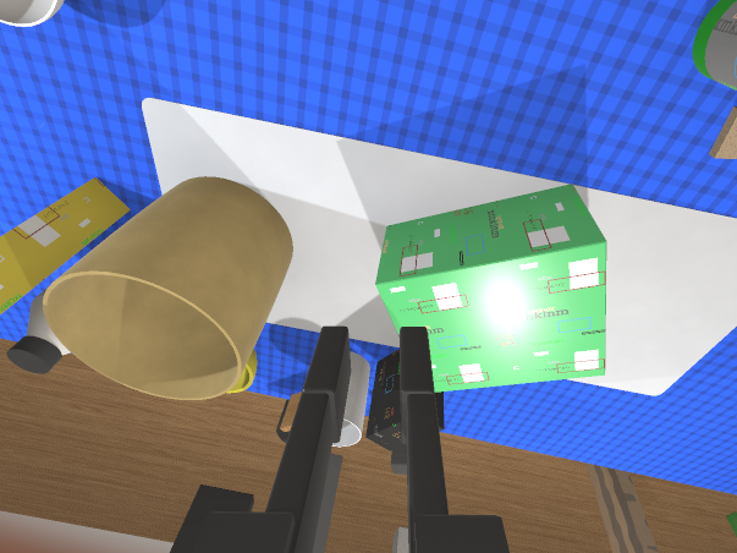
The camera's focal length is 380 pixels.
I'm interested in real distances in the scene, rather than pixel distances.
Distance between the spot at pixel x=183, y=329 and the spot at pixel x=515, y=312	11.6 inches
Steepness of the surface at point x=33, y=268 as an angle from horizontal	90 deg
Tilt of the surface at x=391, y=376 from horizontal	90 deg
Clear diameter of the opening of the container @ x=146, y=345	5.1 inches
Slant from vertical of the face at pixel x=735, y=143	90 deg
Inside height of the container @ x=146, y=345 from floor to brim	5.2 inches
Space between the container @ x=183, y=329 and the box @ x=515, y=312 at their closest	3.6 inches
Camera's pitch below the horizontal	49 deg
